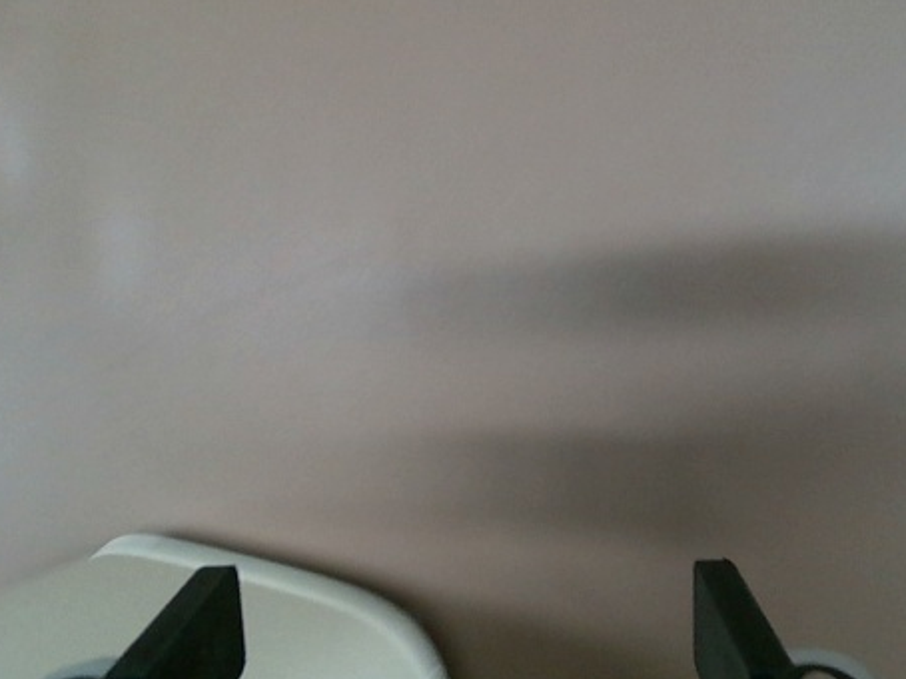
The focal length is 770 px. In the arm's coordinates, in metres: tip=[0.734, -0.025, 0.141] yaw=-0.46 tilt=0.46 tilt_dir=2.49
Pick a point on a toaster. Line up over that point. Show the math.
Toaster: at (306, 670)
Going straight down, the gripper lands at: (671, 424)
Gap right in the image ≈ -0.126 m
Gap up in the image ≈ -0.091 m
Image right, in the arm's axes = (cos(yaw), sin(yaw)) = (cos(-0.46), sin(-0.46)) = (0.896, -0.444)
Image up, in the arm's axes = (-sin(yaw), cos(yaw)) = (0.444, 0.896)
Move = gap right × image right + gap up × image up = -0.126 × (0.896, -0.444) + (-0.091) × (0.444, 0.896) = (-0.153, -0.026) m
New position = tip + move = (0.734, -0.025) + (-0.153, -0.026) = (0.581, -0.051) m
Distance to move = √((-0.153)² + (-0.026)²) = 0.155 m
Lined up before the move (within 0.02 m)? 0.155 ≥ 0.02, so no
